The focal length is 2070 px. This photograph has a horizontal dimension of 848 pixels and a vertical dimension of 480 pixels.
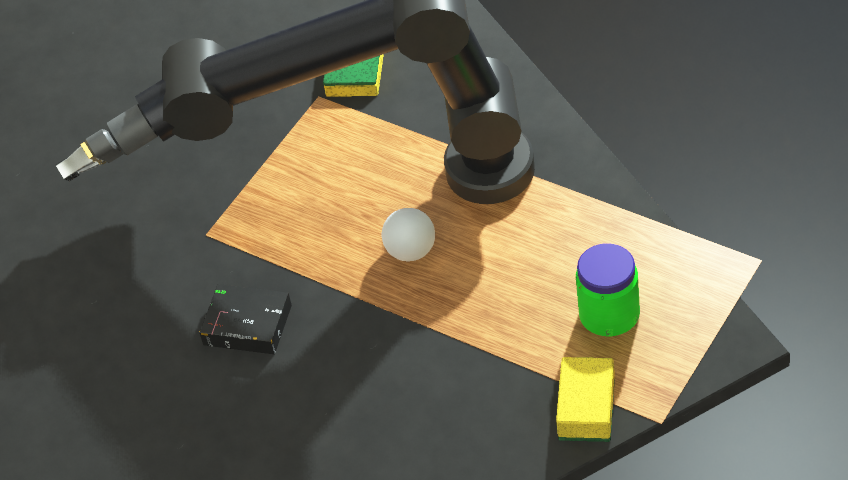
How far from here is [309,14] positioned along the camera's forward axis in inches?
113.78

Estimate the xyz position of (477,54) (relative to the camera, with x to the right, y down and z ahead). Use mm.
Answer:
(64, -222, 2478)

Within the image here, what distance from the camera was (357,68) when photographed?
2772mm

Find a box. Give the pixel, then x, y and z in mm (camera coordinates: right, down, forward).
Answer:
[245,319], at (-218, 97, 2520)

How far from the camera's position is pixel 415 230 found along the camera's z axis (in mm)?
2536

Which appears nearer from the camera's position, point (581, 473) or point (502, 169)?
point (581, 473)

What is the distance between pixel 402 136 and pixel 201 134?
28.5 centimetres

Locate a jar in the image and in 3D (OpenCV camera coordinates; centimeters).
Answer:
(607, 290), at (21.3, 5.9, 240.3)

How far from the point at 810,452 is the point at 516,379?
2.929 ft

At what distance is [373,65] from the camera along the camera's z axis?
2.772 meters

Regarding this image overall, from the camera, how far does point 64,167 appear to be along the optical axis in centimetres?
257.1

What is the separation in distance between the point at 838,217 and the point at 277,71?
1.316 metres

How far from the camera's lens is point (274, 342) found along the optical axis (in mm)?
2508

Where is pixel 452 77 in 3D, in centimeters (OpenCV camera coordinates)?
(3.4, -19.5, 247.7)

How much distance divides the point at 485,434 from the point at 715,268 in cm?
36.2

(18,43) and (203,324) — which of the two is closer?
(203,324)

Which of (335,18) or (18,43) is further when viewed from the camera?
(18,43)

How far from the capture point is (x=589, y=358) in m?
2.409

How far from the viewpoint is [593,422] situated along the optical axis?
235.2 cm
